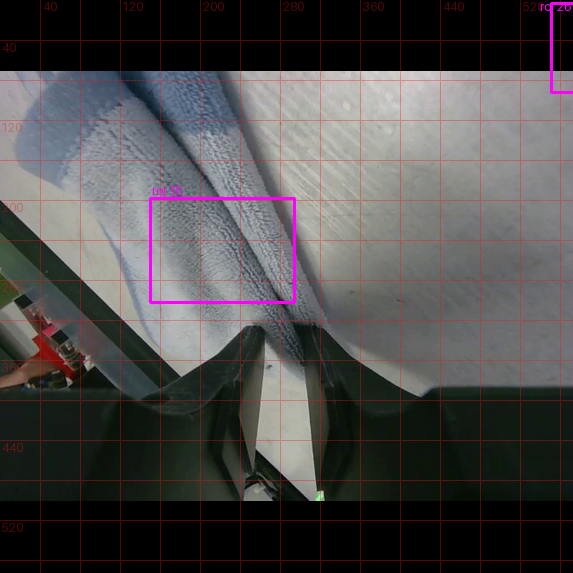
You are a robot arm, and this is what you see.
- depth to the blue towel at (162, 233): 130 mm.
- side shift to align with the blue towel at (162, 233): Left: 42 mm.
